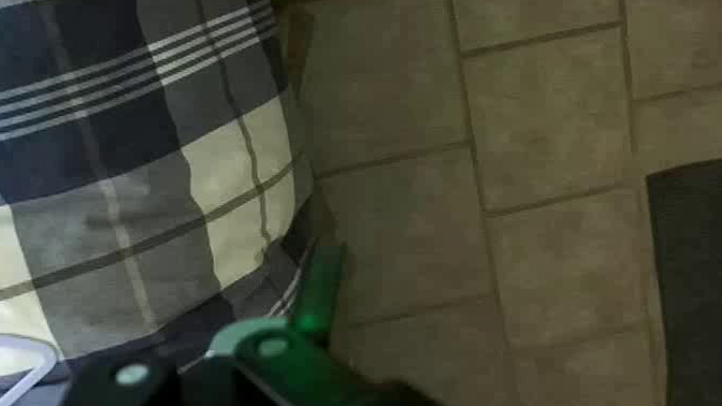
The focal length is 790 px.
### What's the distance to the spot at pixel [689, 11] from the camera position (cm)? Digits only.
136.9

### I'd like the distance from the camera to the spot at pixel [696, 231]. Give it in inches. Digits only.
59.4

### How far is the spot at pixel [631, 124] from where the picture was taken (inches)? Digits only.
56.2

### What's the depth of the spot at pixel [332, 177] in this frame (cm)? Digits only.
140.9

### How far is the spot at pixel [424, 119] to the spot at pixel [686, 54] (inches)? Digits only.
19.5

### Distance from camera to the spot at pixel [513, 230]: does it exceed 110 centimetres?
Yes

